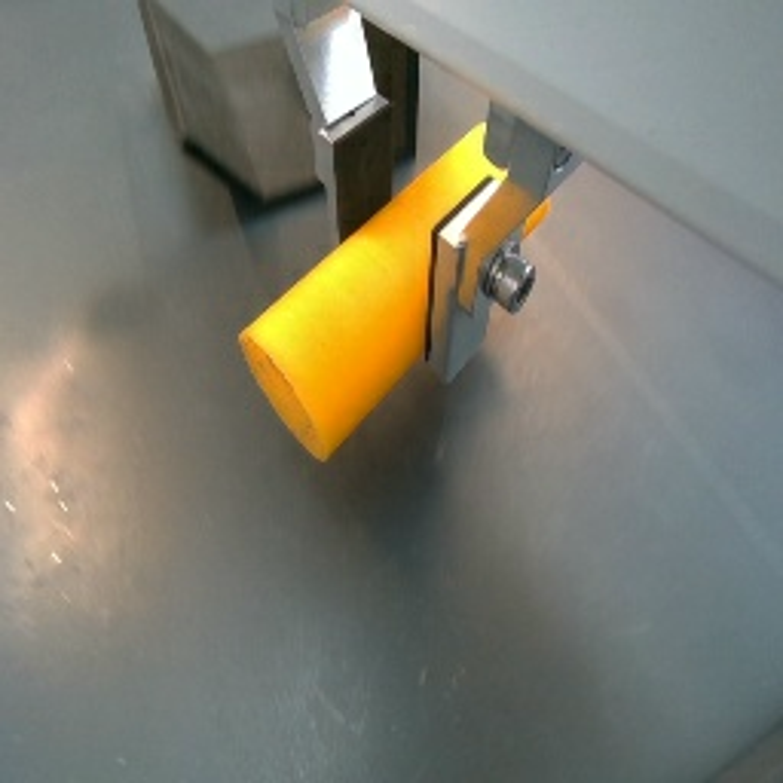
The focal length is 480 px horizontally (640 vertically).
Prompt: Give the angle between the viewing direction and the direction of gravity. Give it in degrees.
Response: approx. 38 deg

